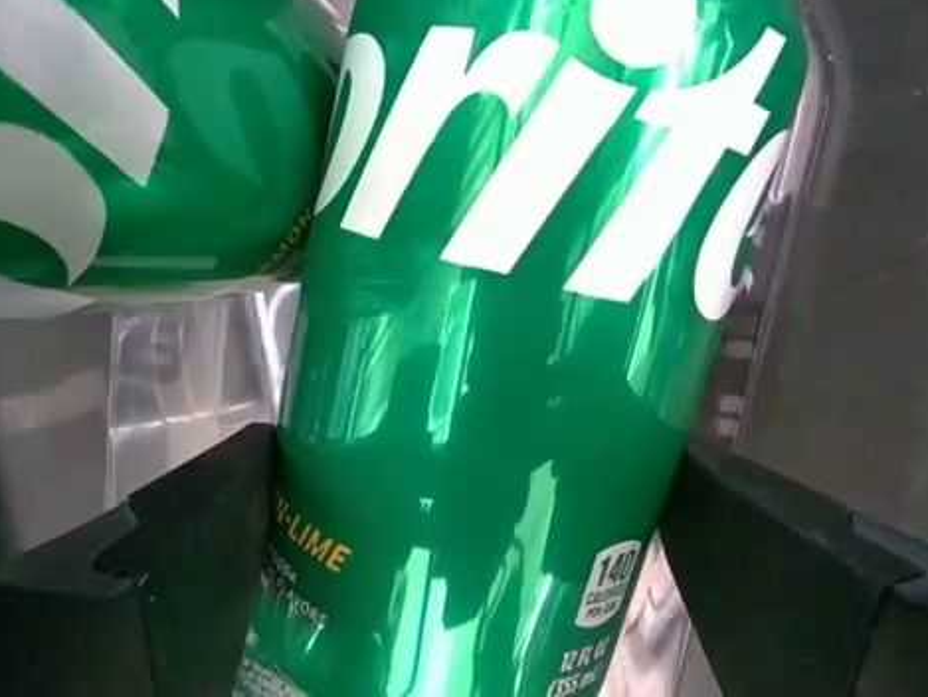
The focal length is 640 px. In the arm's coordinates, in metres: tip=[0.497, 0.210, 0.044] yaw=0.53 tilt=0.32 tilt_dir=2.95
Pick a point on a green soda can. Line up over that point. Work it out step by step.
Green soda can: pixel (503, 381)
Going straight down, the gripper lands at: (469, 458)
Gap right in the picture ≈ 0.009 m
Gap up in the picture ≈ 0.019 m
Picture right, in the arm's axes = (cos(yaw), sin(yaw)) = (cos(0.53), sin(0.53)) = (0.863, 0.506)
Picture up, in the arm's axes = (-sin(yaw), cos(yaw)) = (-0.506, 0.863)
Move = gap right · picture right + gap up · picture up = 0.009 · (0.863, 0.506) + 0.019 · (-0.506, 0.863) = (-0.002, 0.021) m
New position = tip + move = (0.497, 0.210) + (-0.002, 0.021) = (0.495, 0.231) m
Distance to move = √((-0.002)² + 0.021²) = 0.021 m
Lined up before the move (within 0.02 m)? 0.021 ≥ 0.02, so no
